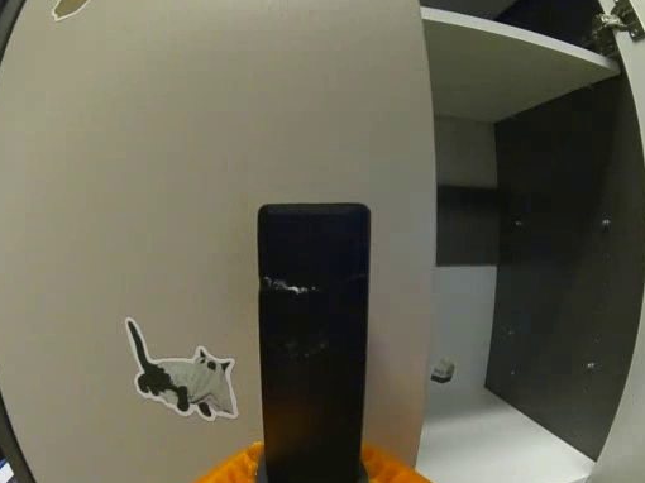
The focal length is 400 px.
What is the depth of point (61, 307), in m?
0.147
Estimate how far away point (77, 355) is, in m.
0.148
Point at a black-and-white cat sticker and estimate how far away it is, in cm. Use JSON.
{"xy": [182, 381], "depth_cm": 14.8}
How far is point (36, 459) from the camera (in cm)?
15.1
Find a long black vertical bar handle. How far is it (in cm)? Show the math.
Location: (311, 233)
Opposite edges: (261, 380), (364, 380)
Size in pixels = 364 - 261 = 103 px
Actual size: about 2.8 cm
Distance = focal length * actual size / size in pixels = 400 * 2.8 / 103 = 10.9 cm
